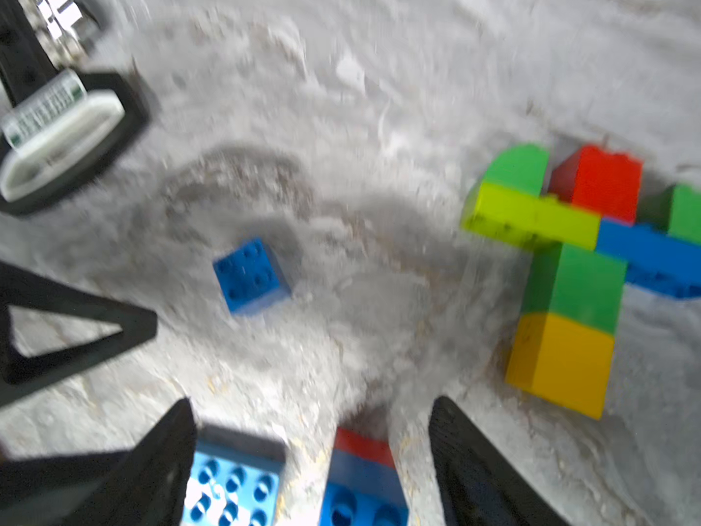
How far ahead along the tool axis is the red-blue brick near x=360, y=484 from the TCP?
13 millimeters.

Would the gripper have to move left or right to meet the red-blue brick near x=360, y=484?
It's right for the red-blue brick near x=360, y=484.

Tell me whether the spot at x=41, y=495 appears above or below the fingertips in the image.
The spot at x=41, y=495 appears below the fingertips in the image.

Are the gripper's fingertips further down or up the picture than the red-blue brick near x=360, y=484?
The gripper's fingertips are further up in the picture.

